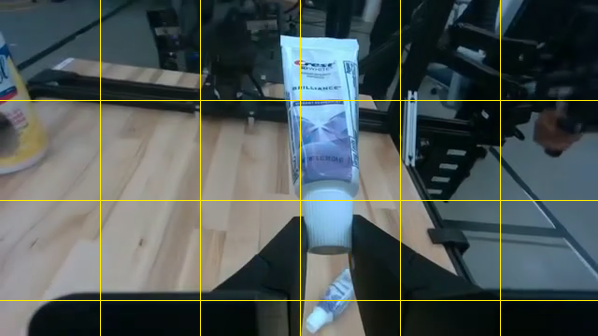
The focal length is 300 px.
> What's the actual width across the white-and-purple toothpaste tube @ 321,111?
0.025 m
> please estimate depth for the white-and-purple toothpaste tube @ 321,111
0.116 m
